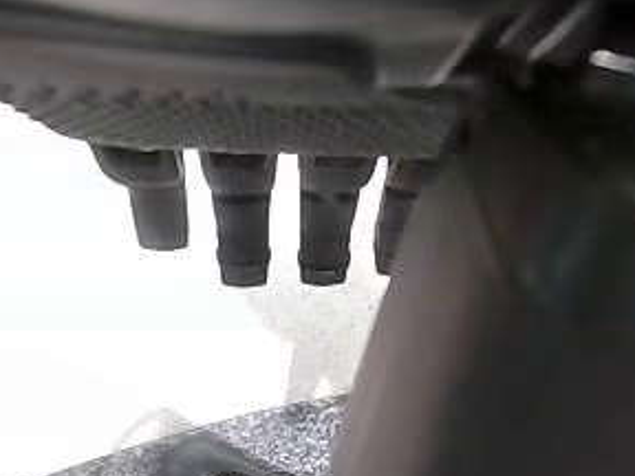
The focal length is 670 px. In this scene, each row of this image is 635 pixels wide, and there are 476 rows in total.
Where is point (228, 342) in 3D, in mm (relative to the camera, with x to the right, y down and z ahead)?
(-68, 79, 494)

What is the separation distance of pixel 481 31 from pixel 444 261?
20 millimetres

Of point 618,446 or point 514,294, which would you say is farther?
point 618,446

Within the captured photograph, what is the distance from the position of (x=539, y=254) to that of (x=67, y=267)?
19.21 inches

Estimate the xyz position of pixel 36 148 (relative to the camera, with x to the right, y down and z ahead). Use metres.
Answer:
(-0.219, -0.068, 0.520)

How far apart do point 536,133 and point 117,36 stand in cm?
3.6

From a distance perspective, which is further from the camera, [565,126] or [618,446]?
[618,446]

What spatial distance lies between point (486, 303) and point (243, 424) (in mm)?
446

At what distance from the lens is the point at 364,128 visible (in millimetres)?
69

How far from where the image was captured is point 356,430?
72 mm

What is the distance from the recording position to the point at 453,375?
6.3 centimetres

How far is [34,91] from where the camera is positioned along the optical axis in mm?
66

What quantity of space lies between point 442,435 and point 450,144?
0.03 meters

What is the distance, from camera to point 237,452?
46.9 centimetres

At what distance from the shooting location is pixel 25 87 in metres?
0.07

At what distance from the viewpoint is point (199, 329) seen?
0.49 m

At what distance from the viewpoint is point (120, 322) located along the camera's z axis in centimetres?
49.2

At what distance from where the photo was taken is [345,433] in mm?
75

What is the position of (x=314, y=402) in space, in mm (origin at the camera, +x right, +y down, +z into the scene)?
(-3, 123, 489)
